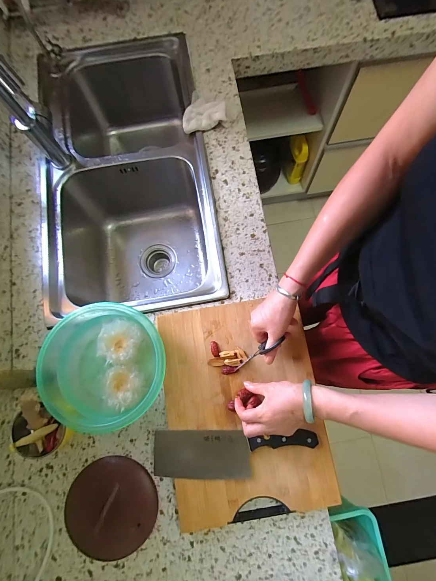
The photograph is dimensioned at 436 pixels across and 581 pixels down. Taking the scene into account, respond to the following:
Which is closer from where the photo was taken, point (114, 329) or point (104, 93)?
point (114, 329)

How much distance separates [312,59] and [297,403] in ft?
2.986

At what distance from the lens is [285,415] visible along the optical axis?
362mm

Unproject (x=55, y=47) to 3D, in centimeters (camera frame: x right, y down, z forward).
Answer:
(-39.2, -58.3, 70.5)

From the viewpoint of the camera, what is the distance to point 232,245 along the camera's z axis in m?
0.575

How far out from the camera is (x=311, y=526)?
0.400m

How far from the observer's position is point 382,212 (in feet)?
1.119

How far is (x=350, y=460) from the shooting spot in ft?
3.673

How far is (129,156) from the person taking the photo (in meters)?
0.665

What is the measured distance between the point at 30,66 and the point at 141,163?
399mm

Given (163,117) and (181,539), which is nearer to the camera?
(181,539)

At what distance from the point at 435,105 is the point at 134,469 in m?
0.664

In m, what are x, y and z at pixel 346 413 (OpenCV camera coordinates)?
(0.187, 0.180, 0.327)

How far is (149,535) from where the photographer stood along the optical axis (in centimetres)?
41.9

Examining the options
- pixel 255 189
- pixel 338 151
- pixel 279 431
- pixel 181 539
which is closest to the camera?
pixel 279 431

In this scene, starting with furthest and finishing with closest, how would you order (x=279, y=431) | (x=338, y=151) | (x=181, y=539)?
(x=338, y=151)
(x=181, y=539)
(x=279, y=431)

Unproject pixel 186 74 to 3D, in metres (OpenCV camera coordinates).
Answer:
(-0.082, -0.614, 0.799)

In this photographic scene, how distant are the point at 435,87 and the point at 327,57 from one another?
0.698 meters

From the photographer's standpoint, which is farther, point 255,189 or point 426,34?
point 426,34

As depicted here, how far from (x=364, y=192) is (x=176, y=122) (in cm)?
77.4

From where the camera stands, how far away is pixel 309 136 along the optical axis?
1087mm

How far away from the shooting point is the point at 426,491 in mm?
971

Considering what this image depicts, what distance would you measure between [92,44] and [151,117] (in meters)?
0.197
